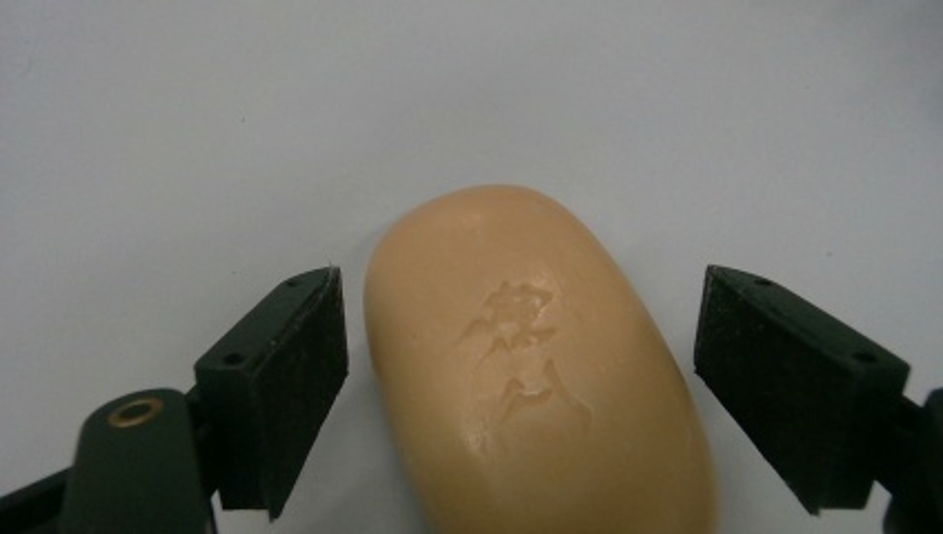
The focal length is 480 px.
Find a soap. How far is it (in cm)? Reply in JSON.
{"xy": [539, 372], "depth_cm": 7.9}
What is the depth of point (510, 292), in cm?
10.1
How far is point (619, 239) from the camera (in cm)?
13.0
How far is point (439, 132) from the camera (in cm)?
14.7
